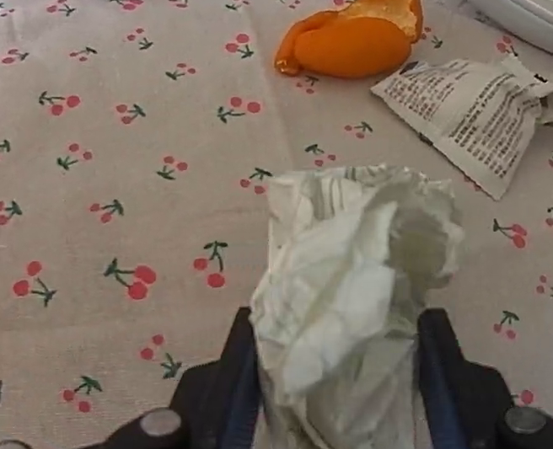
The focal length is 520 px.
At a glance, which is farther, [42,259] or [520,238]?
[520,238]

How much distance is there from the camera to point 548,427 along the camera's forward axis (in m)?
0.070

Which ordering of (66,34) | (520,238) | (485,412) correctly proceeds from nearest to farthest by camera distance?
1. (485,412)
2. (520,238)
3. (66,34)

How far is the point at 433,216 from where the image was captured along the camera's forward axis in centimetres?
11.5

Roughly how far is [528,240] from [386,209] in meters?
0.122

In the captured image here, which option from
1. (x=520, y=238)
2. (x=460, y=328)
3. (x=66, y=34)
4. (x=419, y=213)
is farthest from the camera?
(x=66, y=34)

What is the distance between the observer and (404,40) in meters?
0.226

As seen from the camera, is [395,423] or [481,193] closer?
[395,423]

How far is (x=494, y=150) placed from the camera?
21.1 centimetres

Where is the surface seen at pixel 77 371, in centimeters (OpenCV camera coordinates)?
(-6.4, 4.6, 15.2)

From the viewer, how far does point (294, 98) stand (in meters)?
0.222

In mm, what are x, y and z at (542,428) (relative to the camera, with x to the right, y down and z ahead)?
(41, 33, 70)

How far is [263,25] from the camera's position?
0.244 metres

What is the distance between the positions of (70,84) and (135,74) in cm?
2.9

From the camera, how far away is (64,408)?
0.145 meters

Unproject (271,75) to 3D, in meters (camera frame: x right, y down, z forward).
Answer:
(-0.003, -0.067, 0.226)

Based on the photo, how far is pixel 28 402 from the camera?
143 mm

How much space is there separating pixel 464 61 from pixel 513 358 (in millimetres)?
142

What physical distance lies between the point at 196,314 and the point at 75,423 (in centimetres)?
5.4

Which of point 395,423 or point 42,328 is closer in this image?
point 395,423

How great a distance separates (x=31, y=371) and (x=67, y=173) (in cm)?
7.5

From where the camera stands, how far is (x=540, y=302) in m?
0.188

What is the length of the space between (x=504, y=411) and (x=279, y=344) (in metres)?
0.043
